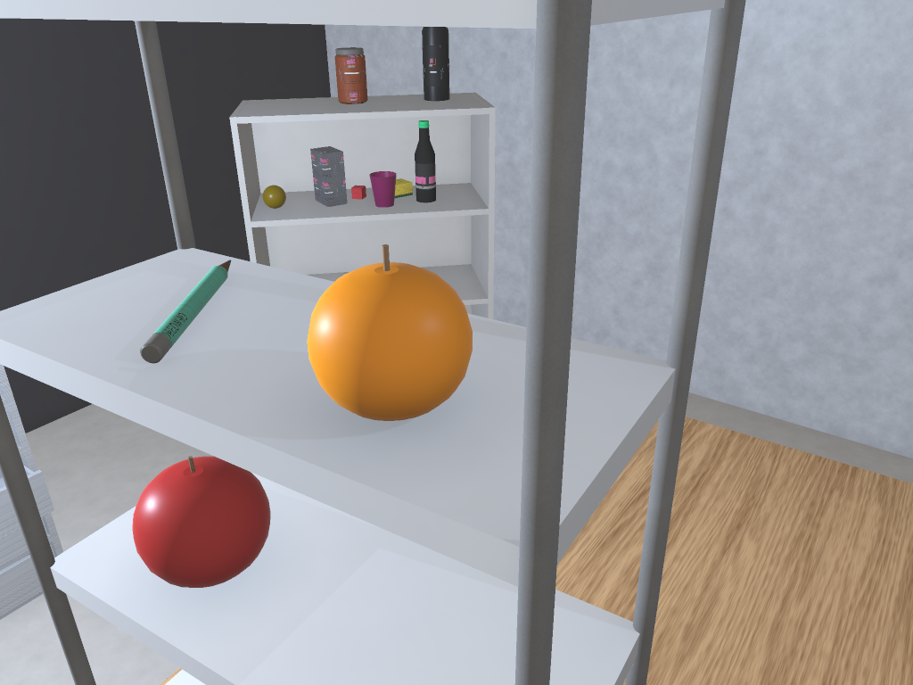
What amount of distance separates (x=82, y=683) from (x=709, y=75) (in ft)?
1.819

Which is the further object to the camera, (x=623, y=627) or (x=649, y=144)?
(x=649, y=144)

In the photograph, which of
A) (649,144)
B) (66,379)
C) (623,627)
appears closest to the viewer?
(66,379)

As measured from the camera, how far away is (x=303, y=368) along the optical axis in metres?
0.351

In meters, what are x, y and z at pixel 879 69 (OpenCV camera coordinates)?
(1.217, -0.786, 2.110)

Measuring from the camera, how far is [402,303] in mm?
276

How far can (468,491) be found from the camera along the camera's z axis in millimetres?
265

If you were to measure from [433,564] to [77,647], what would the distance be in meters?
0.260

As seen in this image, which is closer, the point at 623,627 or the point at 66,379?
the point at 66,379

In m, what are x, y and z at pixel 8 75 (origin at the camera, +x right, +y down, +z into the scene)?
(-1.417, -0.844, 2.319)

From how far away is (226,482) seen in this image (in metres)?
0.439

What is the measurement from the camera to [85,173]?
8.503 ft

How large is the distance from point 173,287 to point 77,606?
1.821 meters

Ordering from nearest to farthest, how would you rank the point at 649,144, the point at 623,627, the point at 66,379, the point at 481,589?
the point at 66,379
the point at 623,627
the point at 481,589
the point at 649,144

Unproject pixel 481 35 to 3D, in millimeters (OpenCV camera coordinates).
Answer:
(95, -1188, 2836)

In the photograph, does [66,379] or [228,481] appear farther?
[228,481]

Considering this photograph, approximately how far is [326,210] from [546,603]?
6.528ft

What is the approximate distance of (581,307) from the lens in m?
3.013

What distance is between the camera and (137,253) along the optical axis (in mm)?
2832

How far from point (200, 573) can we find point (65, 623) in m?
0.146

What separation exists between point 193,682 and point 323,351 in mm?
449

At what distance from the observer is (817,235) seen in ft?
7.784

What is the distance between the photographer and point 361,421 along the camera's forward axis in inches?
12.13
